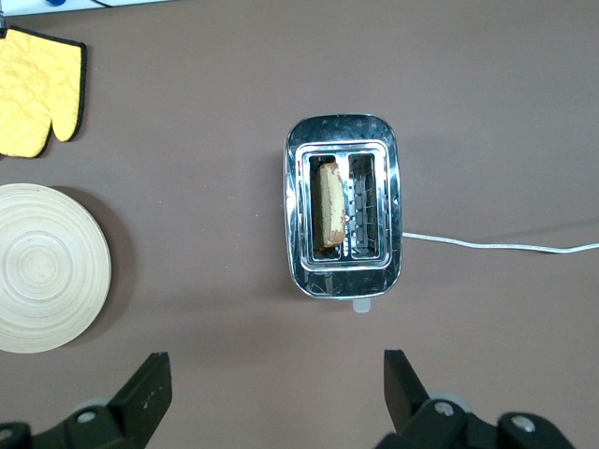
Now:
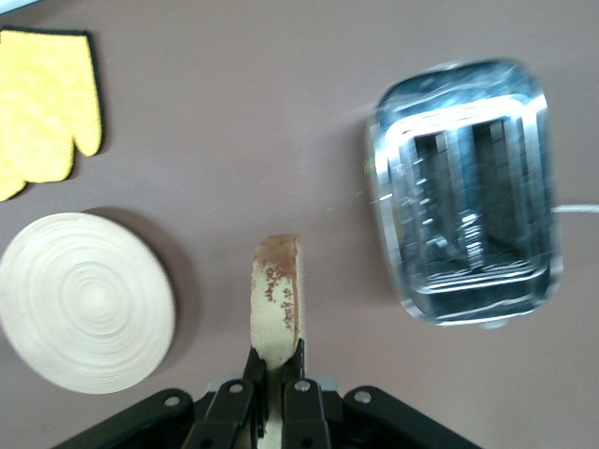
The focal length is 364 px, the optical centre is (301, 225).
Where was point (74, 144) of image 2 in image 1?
[50, 129]
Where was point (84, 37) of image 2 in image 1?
[79, 48]
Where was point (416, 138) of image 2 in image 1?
[312, 158]
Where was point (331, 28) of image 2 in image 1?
[277, 79]
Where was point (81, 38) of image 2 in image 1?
[77, 48]
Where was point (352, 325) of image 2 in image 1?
[261, 314]
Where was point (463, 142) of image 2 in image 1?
[343, 166]
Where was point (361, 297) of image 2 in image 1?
[272, 291]
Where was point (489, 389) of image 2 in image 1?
[366, 381]
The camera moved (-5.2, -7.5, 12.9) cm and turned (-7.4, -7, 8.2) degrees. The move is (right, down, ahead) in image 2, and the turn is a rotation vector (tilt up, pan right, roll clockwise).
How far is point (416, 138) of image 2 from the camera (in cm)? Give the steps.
Same point in image 1: (312, 158)
Lens distortion: small
Corrected for the turn = (312, 158) rotated by (7.4, 7, -8.2) degrees = (344, 103)
Disparity in x = 344 − 416 = -72 px
Pixels from centre = 344 − 301 = 43 px
Depth = (focal length × move right − pixels from centre × move ahead) ÷ disparity = (364 × (-5.2) − 43 × 12.9) ÷ (-72) = (-1892.8 − 554.7) ÷ (-72) = -2447.5 ÷ (-72) = 34.0 cm
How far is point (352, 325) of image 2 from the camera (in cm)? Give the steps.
Same point in image 1: (261, 314)
Lens distortion: small
Corrected for the turn = (261, 314) rotated by (7.4, 7, -8.2) degrees = (315, 267)
Disparity in y = 267 − 325 = -58 px
Pixels from centre = 267 − 225 = 42 px
Depth = (focal length × move down − pixels from centre × move ahead) ÷ disparity = (364 × (-7.5) − 42 × 12.9) ÷ (-58) = (-2730 − 541.8) ÷ (-58) = -3271.8 ÷ (-58) = 56.4 cm
